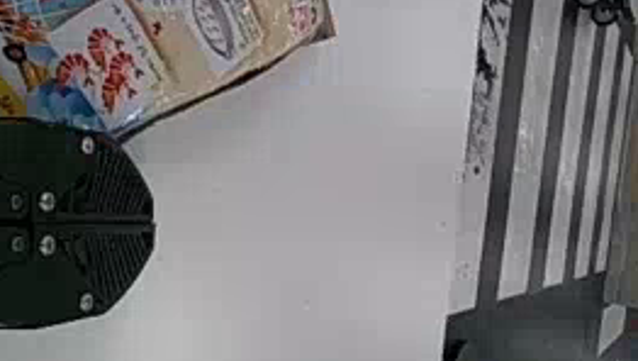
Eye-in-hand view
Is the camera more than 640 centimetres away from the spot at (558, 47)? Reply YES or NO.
NO.
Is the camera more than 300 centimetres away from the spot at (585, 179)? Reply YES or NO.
YES.
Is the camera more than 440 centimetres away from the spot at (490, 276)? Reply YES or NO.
NO.
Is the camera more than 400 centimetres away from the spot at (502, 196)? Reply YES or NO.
NO.
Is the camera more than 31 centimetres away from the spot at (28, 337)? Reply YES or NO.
NO.
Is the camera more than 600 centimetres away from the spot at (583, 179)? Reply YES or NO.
NO.
